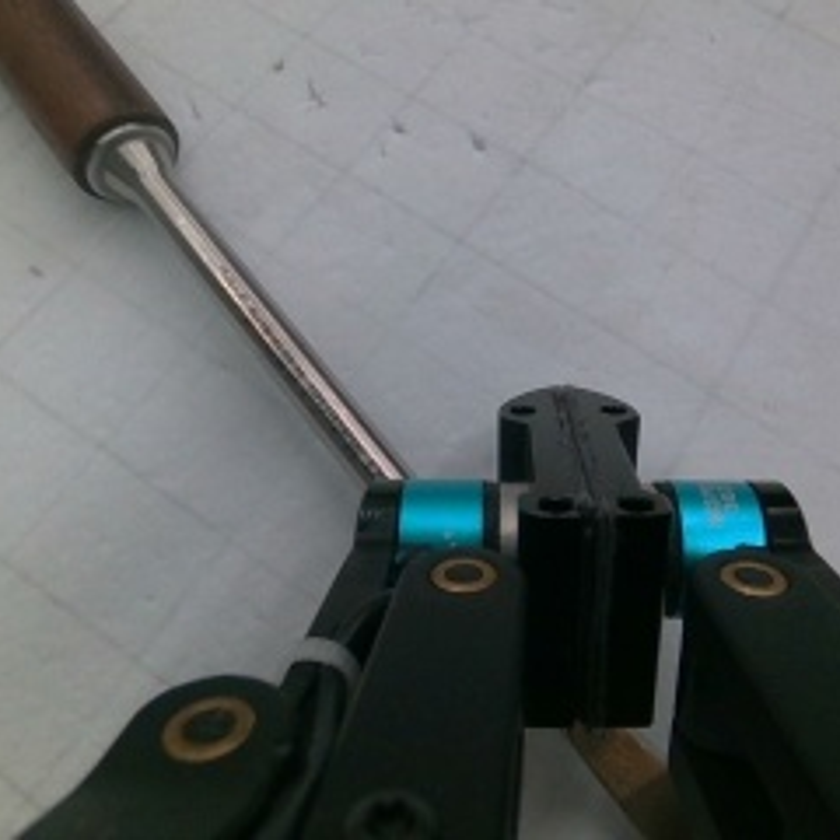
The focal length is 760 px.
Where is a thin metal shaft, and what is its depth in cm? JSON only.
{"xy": [134, 166], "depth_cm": 11.6}
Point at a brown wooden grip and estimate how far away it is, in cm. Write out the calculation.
Pixel: (82, 96)
Opposite edges: (21, 101), (103, 41)
Span in the image = sqrt((103 - 21)^2 + (101 - 41)^2) = 102 px
Actual span ≈ 1.6 cm
Distance from the camera = focal length * actual span / span in the image = 760 * 1.6 / 102 = 11.9 cm
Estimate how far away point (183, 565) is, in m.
0.105
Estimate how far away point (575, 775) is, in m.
0.087
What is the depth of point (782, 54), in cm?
14.5
